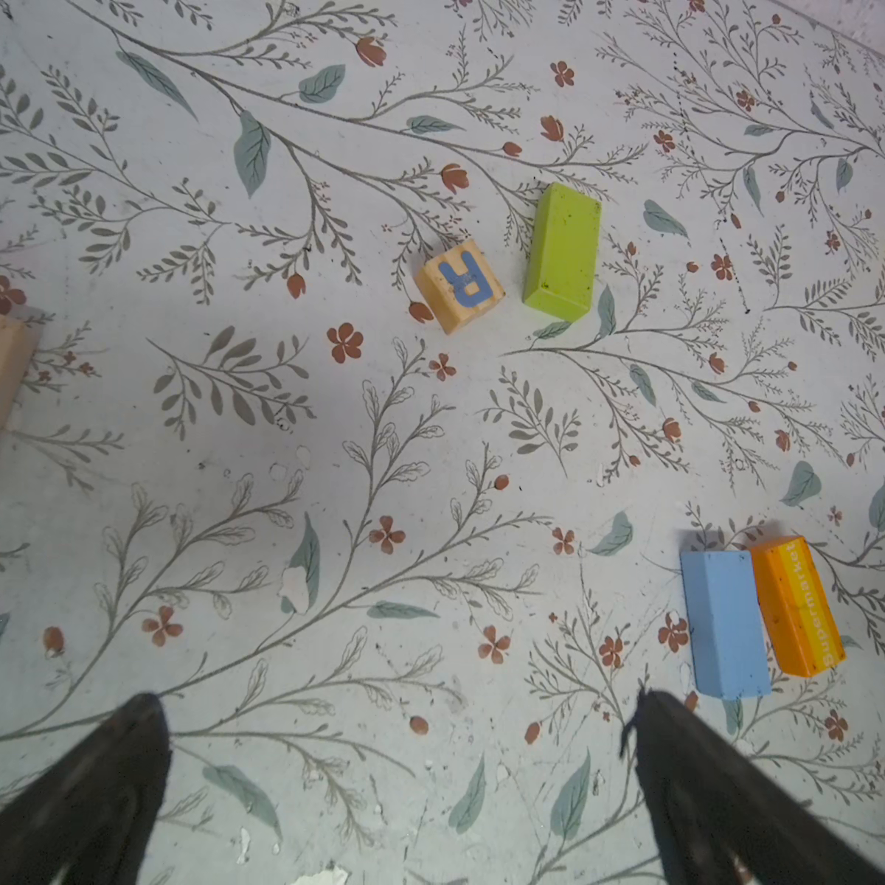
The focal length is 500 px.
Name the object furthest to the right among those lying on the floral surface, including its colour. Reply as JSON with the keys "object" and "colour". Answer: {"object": "block", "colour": "orange"}
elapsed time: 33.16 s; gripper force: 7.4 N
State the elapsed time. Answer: 33.16 s
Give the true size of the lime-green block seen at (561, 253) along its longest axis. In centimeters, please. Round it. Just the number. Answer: 6
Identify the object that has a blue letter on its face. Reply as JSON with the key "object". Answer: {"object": "wooden letter block"}
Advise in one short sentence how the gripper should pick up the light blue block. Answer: Close the fingers across its narrow sides, taking care not to bump the orange block beside it.
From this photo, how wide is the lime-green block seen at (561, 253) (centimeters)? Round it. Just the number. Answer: 3
